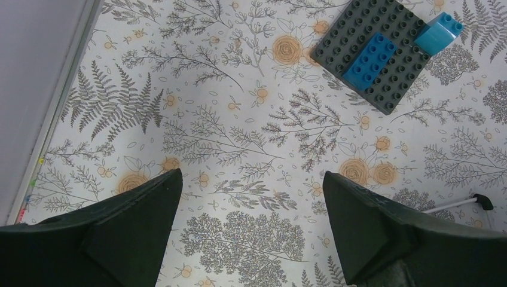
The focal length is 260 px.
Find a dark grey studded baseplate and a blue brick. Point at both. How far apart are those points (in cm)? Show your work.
Dark grey studded baseplate: at (353, 30), depth ≈ 33.1 cm
Blue brick: at (370, 57), depth ≈ 31.0 cm
Offset in the image plane ≈ 4.4 cm
Depth offset = 33.1 - 31.0 = 2.1 cm
Total distance = √(offset in the image plane² + depth offset²) = √(4.4² + 2.1²) = 4.9 cm
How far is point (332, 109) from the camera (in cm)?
33.4
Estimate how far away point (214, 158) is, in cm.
32.6
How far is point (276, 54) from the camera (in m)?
0.335
